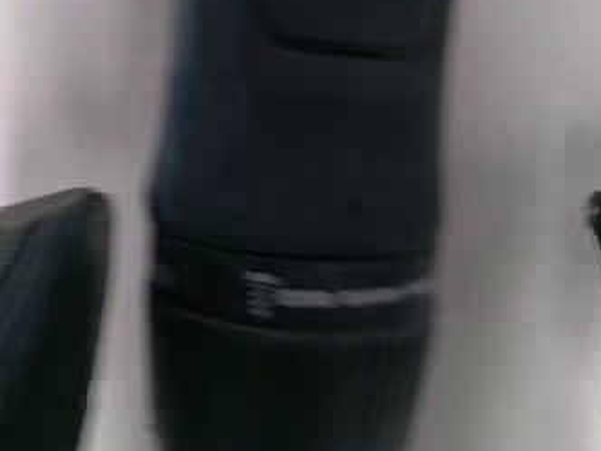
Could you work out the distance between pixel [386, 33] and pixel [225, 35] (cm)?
1.8 cm
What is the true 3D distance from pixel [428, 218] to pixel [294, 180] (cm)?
1.8 cm
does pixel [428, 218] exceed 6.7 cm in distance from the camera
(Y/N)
Y
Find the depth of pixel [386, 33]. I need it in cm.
8.1 cm
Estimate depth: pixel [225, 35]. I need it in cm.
7.8 cm
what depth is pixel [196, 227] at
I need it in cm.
8.3 cm
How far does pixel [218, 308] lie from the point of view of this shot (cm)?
8.2 cm
